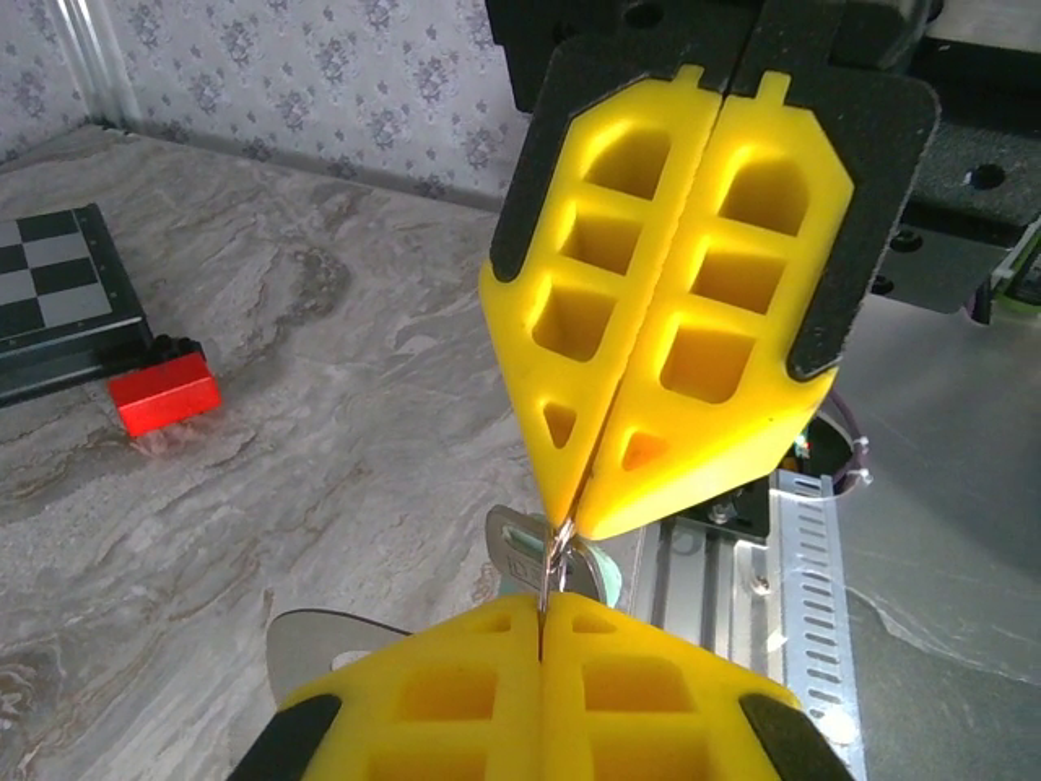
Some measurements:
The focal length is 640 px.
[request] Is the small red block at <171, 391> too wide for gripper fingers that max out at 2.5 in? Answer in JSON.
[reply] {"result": false}
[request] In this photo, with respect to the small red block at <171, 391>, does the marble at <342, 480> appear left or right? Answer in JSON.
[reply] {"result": "right"}
